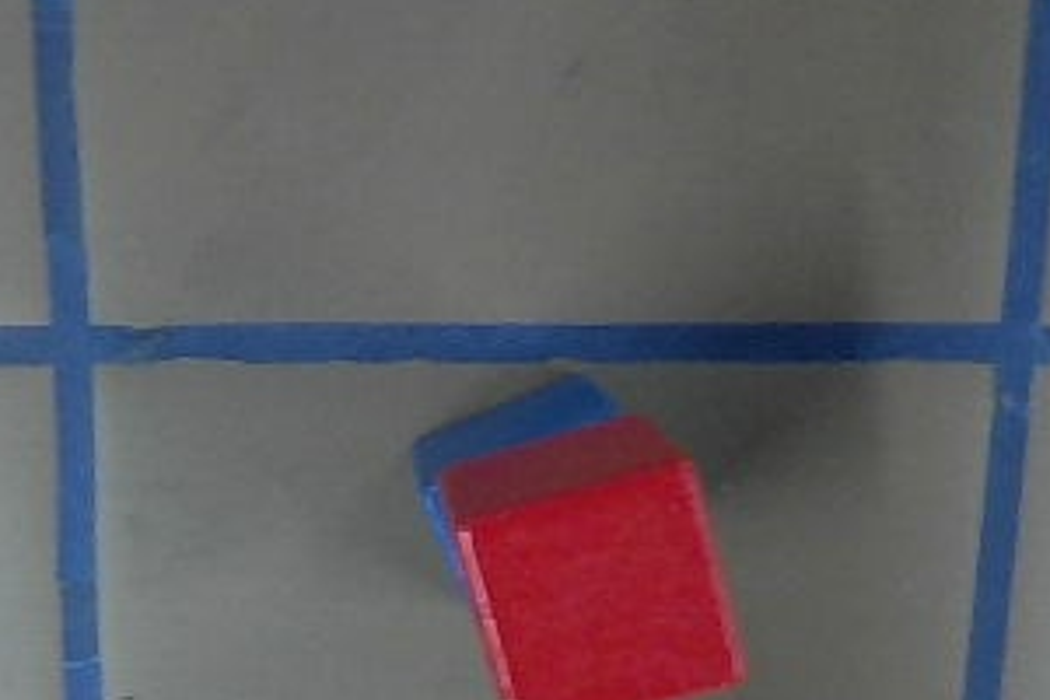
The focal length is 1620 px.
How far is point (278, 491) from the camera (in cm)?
41.8
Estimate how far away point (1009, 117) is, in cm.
39.6
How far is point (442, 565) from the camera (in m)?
0.423
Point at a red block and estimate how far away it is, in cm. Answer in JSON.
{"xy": [593, 568], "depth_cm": 32.4}
